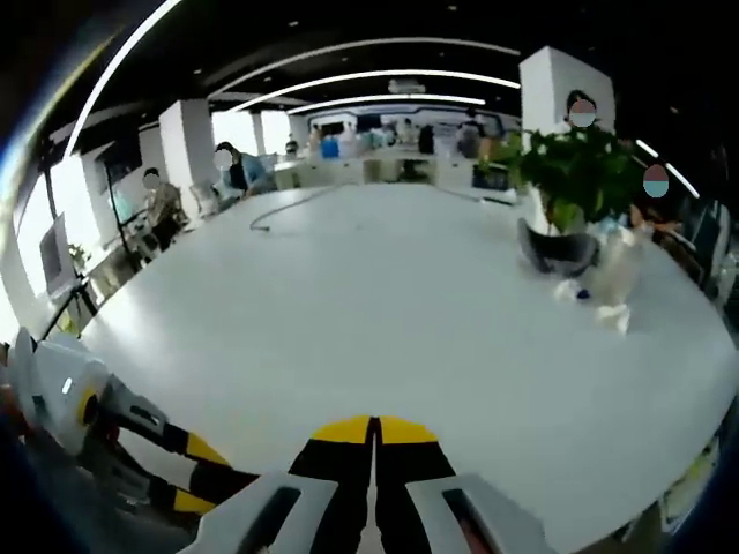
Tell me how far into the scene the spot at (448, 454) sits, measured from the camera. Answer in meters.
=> 0.168
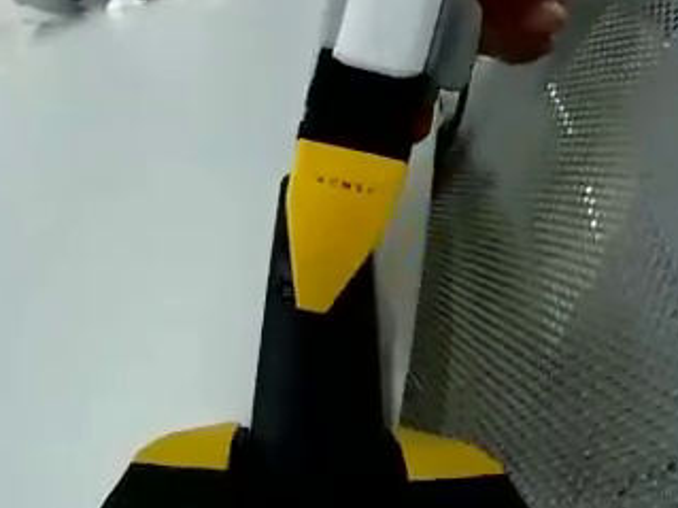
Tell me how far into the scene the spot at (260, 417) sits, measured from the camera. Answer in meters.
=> 0.112
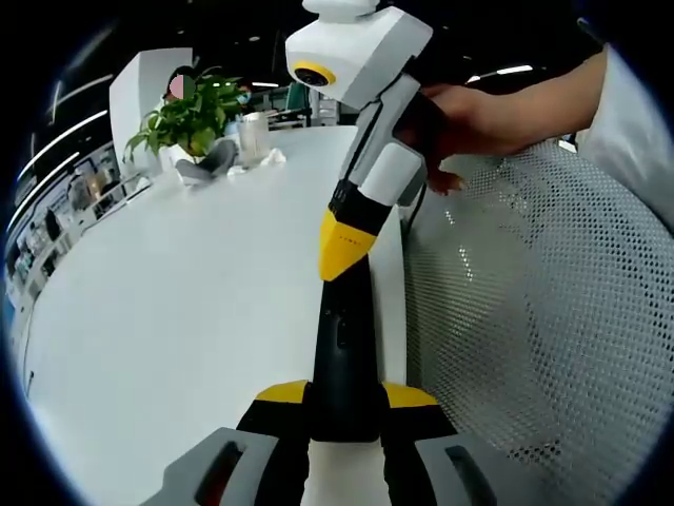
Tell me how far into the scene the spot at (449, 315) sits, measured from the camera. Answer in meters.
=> 0.154
